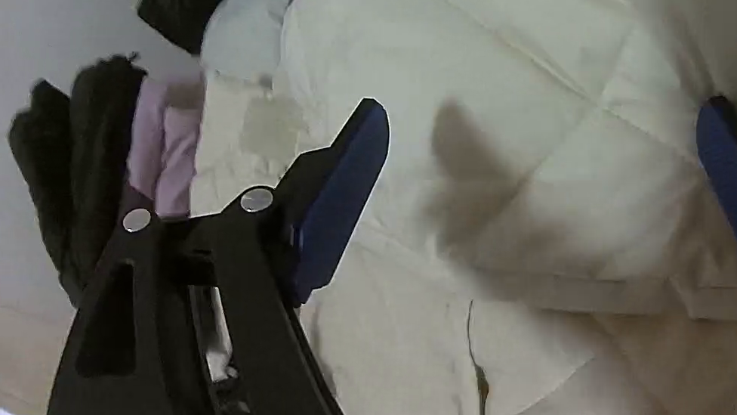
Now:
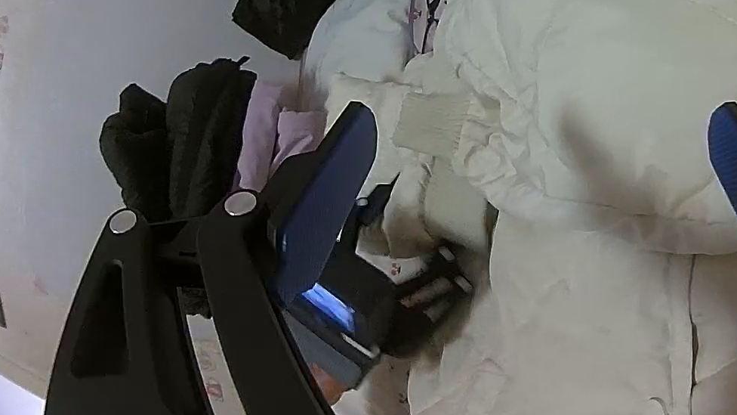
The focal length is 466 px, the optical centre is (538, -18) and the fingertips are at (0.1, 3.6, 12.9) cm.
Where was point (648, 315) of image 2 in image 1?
[437, 351]
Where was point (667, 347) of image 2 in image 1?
[456, 385]
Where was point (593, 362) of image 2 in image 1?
[407, 384]
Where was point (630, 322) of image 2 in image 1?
[423, 355]
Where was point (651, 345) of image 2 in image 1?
[443, 381]
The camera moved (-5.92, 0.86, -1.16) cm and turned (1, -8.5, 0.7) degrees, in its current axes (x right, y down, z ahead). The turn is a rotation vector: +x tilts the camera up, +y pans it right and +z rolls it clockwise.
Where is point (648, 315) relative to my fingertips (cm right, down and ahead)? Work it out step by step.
Match in image 1: (437, 351)
Lens distortion: too large to triangulate
Depth by eye ≈ 15.1 cm
Right of the camera ≈ 4.5 cm
Down from the camera ≈ 13.6 cm
Offset = (right, down, depth) - fingertips = (4.5, 13.6, 15.1) - (0.1, 3.6, 12.9) = (4.4, 10.0, 2.2) cm
Is that point where the fingertips would close? no
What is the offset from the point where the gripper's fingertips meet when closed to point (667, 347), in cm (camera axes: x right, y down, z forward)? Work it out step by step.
Match in image 1: (456, 385)
Lens distortion: too large to triangulate
Depth by eye ≈ 13.9 cm
Right of the camera ≈ 5.2 cm
Down from the camera ≈ 14.7 cm
Offset = (right, down, depth) - fingertips = (5.2, 14.7, 13.9) - (0.1, 3.6, 12.9) = (5.1, 11.1, 1.0) cm
Is that point where the fingertips would close? no
